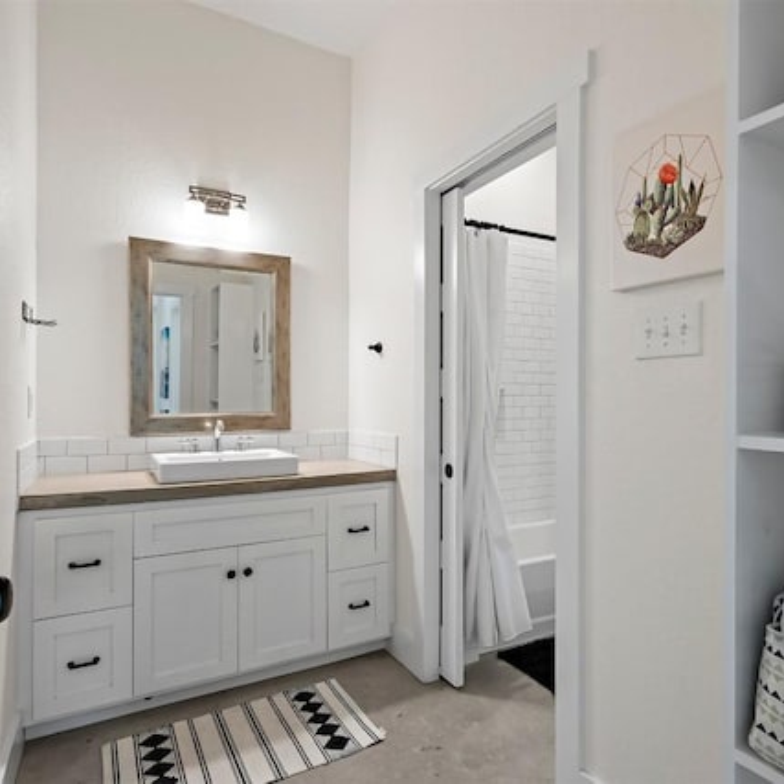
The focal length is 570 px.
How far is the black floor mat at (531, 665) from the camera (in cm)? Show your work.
Endpoints: (497, 656), (554, 656)
True span: about 26.4 cm
Span in pixels = 554 - 497 = 57 px
Depth = focal length * true span / span in pixels = 570 * 26.4 / 57 = 264.0 cm
